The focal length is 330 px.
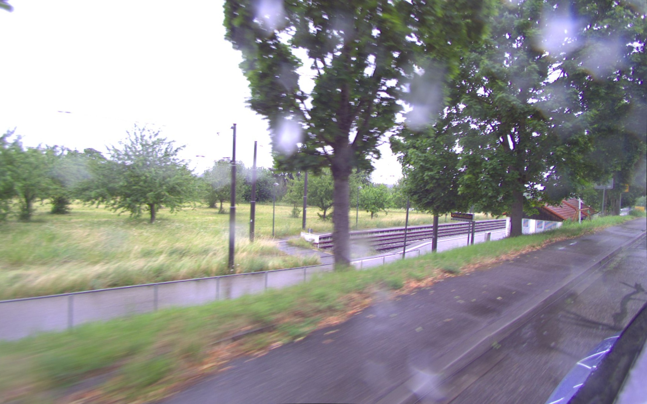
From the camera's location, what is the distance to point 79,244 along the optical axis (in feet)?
58.5

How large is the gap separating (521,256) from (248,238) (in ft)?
61.8

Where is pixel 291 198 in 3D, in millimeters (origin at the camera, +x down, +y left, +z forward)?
(81, 4055, 48489)

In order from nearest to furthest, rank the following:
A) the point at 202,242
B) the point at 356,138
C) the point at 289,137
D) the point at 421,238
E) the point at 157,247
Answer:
the point at 289,137, the point at 356,138, the point at 157,247, the point at 202,242, the point at 421,238

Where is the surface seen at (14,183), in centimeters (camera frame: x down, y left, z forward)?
(-79, 1693, 1860)

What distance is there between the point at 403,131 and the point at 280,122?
235 cm

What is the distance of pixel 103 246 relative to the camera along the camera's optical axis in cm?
1835

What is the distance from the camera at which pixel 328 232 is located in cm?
3209

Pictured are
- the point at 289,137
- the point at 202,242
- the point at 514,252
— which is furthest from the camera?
the point at 202,242

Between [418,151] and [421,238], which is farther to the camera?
[421,238]

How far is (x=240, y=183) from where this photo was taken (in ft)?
171

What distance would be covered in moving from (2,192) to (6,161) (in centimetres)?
168

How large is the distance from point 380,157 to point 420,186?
744 centimetres

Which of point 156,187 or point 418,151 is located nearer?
point 418,151

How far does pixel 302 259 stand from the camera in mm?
19548

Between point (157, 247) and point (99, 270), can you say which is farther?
point (157, 247)

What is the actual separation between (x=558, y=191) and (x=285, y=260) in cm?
1327

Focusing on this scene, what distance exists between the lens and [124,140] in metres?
27.0

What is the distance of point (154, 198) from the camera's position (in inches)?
1012

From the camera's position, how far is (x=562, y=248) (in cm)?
858

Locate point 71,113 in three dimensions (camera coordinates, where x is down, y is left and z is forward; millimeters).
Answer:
(-3373, 10268, 13879)

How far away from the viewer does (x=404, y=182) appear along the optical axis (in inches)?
623

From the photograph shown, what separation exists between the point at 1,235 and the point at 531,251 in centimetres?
2538
